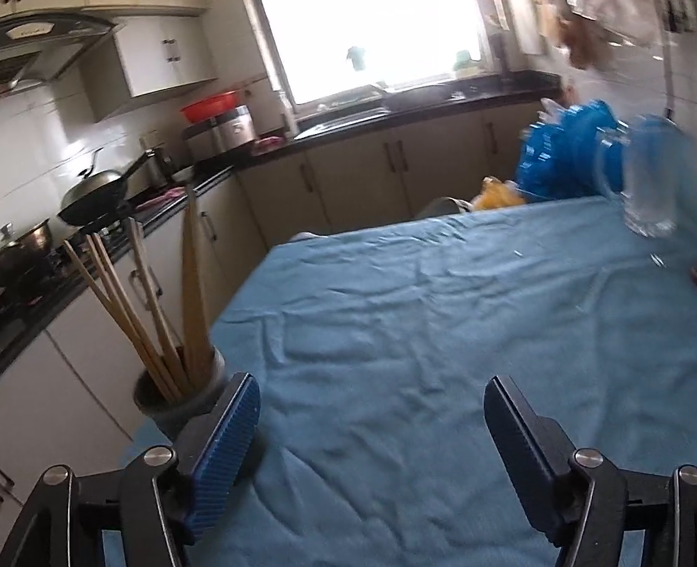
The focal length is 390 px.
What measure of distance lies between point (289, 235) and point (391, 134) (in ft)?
2.263

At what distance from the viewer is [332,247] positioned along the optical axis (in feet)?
2.118

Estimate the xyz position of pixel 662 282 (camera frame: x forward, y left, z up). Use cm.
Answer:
(32.3, -34.8, 0.0)

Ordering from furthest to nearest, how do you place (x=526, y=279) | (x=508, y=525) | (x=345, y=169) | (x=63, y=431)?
1. (x=345, y=169)
2. (x=63, y=431)
3. (x=526, y=279)
4. (x=508, y=525)

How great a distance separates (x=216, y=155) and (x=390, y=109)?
812mm

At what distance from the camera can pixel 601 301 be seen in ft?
1.113

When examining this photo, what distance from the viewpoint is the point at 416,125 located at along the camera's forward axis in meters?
1.408

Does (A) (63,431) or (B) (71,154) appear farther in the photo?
(B) (71,154)

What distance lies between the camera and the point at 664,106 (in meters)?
0.499

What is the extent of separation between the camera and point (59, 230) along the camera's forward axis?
1.280 m

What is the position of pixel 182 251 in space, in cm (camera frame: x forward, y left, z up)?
(29.4, 13.7, 2.6)

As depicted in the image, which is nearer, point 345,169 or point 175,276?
point 175,276

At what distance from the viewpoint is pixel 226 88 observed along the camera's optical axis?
2.002 metres

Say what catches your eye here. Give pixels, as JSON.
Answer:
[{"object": "holder", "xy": [178, 399]}, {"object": "glass jug", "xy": [650, 183]}]

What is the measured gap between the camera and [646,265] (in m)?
0.354

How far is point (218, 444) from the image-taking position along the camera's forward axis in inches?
3.37

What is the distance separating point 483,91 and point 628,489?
1.742 meters

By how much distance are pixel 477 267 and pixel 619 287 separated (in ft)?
0.595
